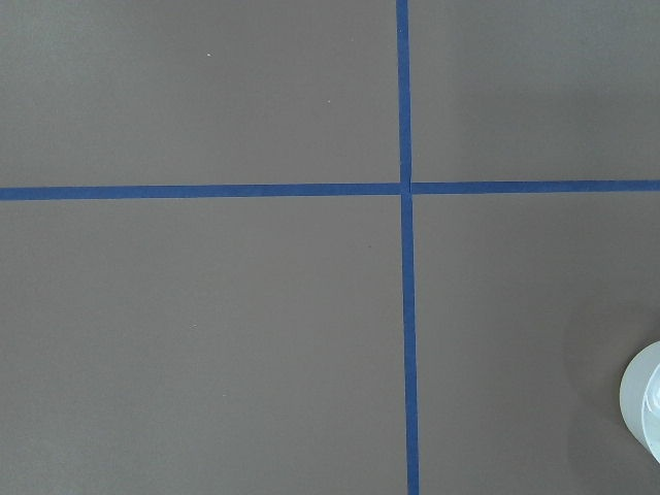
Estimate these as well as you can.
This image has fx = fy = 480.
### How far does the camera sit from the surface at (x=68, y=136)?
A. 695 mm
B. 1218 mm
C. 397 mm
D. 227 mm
C

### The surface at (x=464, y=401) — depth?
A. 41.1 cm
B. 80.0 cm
A

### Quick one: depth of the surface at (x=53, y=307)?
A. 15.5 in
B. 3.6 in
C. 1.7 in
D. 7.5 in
A

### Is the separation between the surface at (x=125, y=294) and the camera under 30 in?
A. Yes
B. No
A

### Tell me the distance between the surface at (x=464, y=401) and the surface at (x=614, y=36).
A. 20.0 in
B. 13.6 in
B

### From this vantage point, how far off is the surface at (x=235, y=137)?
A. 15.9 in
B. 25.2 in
A

